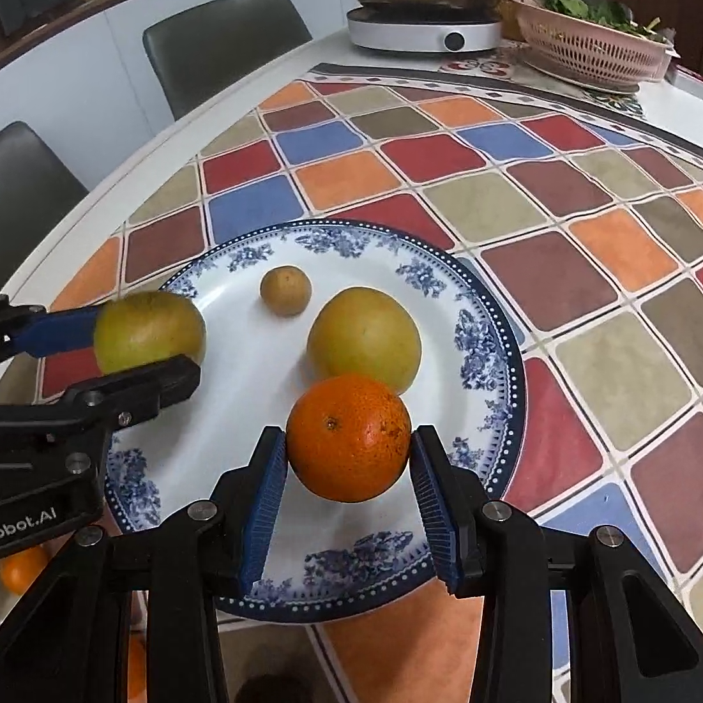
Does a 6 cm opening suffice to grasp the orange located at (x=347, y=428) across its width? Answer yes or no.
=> Yes.
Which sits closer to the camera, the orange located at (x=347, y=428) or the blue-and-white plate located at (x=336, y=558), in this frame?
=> The orange.
